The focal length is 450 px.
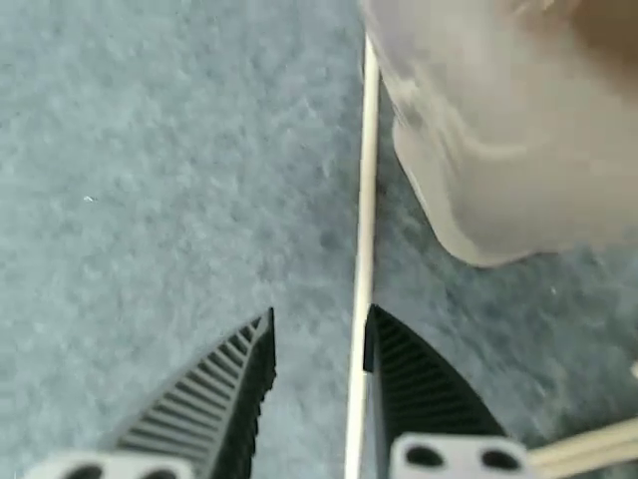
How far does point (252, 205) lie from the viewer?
0.19 meters

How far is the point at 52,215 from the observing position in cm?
21.9

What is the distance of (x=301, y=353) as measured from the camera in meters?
0.18

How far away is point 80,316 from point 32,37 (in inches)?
5.60

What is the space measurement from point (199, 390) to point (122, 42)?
18.4cm

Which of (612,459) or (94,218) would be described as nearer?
(612,459)

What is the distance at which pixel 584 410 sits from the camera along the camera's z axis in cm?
15.7

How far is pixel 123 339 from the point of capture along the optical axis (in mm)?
207

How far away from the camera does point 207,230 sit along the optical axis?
0.648 ft

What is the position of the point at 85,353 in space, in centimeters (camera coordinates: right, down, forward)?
(-10.9, 5.3, 21.2)

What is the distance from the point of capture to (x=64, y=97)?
219mm

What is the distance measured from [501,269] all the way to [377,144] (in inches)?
2.65

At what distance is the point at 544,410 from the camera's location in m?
0.16

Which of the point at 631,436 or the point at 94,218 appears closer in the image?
the point at 631,436

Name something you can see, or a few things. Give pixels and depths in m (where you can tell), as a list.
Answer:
- lone chopstick [363,200]: 0.180 m
- basket [497,129]

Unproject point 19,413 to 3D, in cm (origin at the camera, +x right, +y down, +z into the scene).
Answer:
(-14.8, 8.6, 22.2)

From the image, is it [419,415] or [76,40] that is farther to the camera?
[76,40]

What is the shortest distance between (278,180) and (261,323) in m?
0.09
